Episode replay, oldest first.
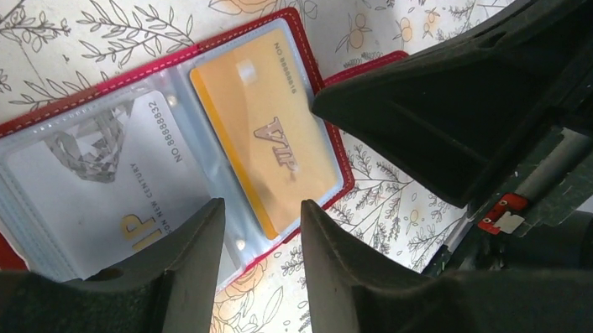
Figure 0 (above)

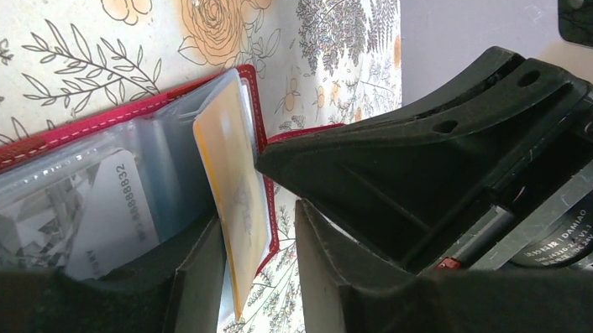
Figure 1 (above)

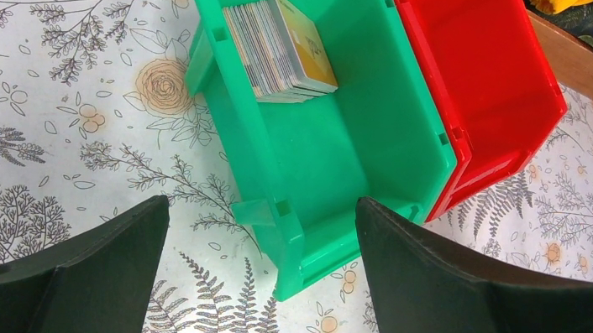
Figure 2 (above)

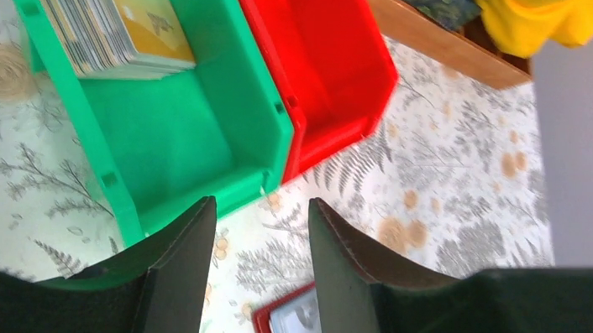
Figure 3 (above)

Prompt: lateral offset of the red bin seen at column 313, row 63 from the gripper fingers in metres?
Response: right 0.046m

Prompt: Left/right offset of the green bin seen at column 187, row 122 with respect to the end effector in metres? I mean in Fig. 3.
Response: left 0.061m

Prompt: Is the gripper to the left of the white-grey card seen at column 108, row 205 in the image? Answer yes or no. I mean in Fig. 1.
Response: no

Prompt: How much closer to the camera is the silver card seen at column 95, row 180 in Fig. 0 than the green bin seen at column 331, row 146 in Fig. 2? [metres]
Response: 0.153m

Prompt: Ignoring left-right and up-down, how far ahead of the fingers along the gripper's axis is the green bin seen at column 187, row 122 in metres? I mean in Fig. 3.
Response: approx. 0.122m

